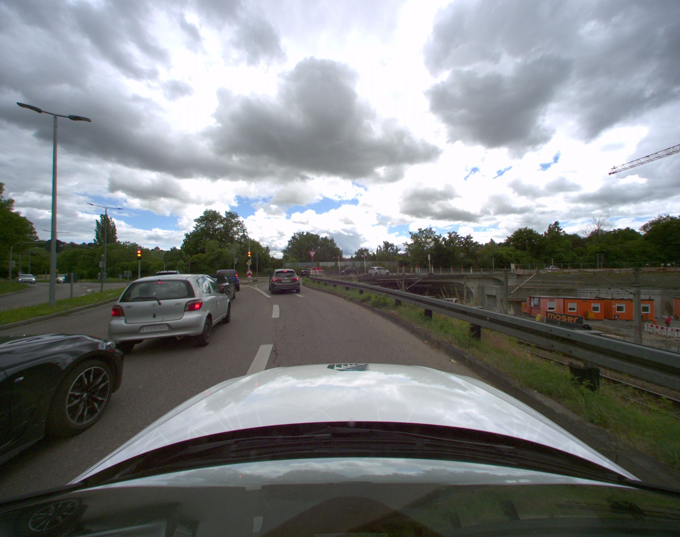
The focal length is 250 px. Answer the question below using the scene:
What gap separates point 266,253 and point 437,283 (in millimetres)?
32562

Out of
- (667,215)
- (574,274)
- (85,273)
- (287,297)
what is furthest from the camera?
(85,273)

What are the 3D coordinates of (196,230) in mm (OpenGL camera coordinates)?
(-30393, 7470, -52252)

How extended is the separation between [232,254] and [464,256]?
170ft

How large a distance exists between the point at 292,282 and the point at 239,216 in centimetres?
4829

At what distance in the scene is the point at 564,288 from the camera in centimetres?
3915

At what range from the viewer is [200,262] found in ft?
145

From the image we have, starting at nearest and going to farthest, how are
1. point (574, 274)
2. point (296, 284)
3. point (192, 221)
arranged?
point (296, 284) → point (574, 274) → point (192, 221)

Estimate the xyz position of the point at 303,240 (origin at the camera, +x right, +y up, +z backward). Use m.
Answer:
(-12.56, 7.95, -76.78)

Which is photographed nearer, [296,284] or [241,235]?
[296,284]

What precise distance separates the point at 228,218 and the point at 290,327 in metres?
53.7

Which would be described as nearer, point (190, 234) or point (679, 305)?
point (679, 305)

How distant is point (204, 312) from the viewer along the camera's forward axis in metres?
5.16

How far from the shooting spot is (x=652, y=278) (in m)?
41.0

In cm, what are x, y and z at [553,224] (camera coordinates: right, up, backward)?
(5321, 1073, -6474)

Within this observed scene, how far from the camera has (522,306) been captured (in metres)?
39.9

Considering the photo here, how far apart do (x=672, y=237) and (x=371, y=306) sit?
80403mm

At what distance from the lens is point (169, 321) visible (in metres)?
4.79

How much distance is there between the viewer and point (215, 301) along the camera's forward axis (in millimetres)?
5162

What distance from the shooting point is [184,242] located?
54815 mm

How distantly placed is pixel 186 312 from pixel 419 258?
57.4 meters

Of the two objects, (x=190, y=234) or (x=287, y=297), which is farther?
(x=190, y=234)

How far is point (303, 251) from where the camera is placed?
232 ft
